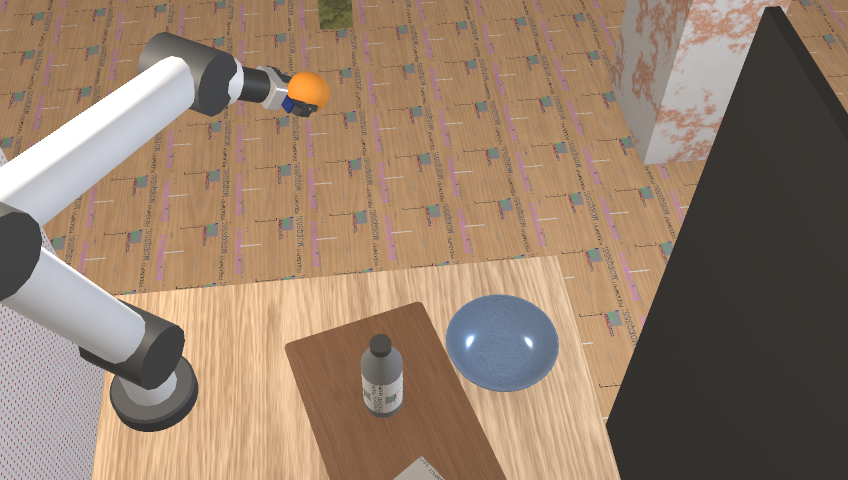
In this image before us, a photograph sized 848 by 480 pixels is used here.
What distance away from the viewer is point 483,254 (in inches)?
93.38

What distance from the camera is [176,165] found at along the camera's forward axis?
2.570 meters

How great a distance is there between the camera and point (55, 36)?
2.944 m

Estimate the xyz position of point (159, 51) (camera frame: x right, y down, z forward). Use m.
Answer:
(-0.369, -0.263, 1.198)

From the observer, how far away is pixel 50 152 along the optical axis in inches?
36.60

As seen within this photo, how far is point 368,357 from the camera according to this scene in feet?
3.900

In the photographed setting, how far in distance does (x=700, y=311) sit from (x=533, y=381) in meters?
0.341

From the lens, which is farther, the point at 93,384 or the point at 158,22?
the point at 158,22

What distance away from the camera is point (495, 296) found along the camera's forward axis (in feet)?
4.446

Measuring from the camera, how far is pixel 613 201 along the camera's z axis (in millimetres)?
2500

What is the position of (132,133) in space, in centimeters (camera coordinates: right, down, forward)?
(-35.4, -12.9, 104.4)

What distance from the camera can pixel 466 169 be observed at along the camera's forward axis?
2574 millimetres

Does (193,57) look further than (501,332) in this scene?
No

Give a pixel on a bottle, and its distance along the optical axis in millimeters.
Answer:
(382,377), 1189 millimeters

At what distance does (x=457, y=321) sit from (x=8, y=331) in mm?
632

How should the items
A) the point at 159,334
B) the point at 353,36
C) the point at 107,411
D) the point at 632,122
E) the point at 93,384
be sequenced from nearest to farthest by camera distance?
the point at 159,334
the point at 107,411
the point at 93,384
the point at 632,122
the point at 353,36

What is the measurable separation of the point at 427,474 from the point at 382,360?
0.168 m

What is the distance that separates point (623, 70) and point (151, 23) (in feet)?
5.309
